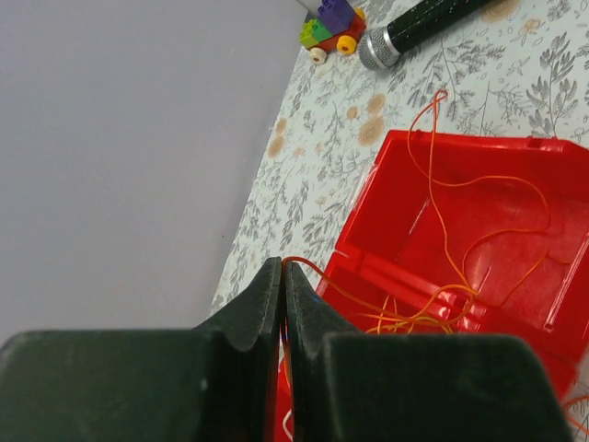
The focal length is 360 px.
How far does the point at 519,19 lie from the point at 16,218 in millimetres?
612

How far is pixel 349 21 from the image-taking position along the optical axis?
1.679ft

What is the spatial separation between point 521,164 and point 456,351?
0.875ft

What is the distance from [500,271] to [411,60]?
284 millimetres

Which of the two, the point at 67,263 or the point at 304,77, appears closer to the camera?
the point at 67,263

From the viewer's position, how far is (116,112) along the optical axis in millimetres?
511

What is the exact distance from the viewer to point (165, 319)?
1.890ft

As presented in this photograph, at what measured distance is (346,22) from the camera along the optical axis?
511mm

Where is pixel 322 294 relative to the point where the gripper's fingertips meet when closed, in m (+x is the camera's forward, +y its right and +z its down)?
(0.167, 0.032, 0.043)

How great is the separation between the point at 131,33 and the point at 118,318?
0.41 m

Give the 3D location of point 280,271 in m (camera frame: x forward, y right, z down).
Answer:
(0.126, -0.002, 0.016)

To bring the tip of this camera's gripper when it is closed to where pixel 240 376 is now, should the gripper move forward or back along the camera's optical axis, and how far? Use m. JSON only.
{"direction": "back", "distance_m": 0.104}

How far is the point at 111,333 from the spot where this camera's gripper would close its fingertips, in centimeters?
11.7

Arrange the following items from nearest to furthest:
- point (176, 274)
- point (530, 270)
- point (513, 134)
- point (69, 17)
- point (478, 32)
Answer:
point (530, 270) → point (513, 134) → point (478, 32) → point (69, 17) → point (176, 274)

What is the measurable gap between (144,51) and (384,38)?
1.119 ft

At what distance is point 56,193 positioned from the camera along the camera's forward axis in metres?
0.48

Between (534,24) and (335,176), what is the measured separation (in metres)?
0.25

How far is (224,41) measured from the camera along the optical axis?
597 mm

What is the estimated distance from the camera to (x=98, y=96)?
0.49 meters

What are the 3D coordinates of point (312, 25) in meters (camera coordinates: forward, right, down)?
(0.548, 0.039, -0.304)

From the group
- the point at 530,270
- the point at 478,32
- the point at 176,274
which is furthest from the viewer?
the point at 176,274

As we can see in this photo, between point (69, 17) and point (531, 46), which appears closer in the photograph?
point (531, 46)

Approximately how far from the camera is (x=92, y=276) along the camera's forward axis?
510 millimetres

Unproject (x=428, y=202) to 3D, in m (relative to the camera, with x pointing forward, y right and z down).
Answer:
(0.357, 0.140, -0.022)

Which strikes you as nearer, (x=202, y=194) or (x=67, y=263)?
(x=67, y=263)

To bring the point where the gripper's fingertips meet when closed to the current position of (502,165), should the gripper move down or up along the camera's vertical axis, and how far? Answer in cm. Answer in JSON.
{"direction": "up", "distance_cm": 6.1}

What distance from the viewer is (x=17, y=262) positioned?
1.499ft
